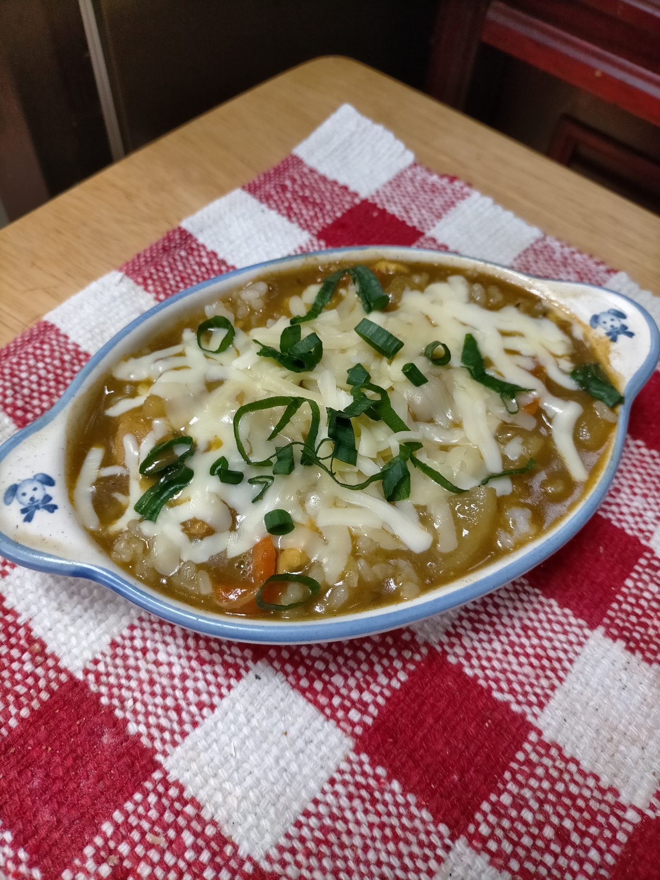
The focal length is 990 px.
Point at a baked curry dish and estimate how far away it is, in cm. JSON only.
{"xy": [339, 439], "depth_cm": 29.5}
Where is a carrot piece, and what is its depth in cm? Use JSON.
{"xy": [257, 578], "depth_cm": 28.1}
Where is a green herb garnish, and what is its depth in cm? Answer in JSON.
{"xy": [361, 287], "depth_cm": 33.8}
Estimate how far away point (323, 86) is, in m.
0.448
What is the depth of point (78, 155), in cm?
43.6
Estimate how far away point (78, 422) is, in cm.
30.1
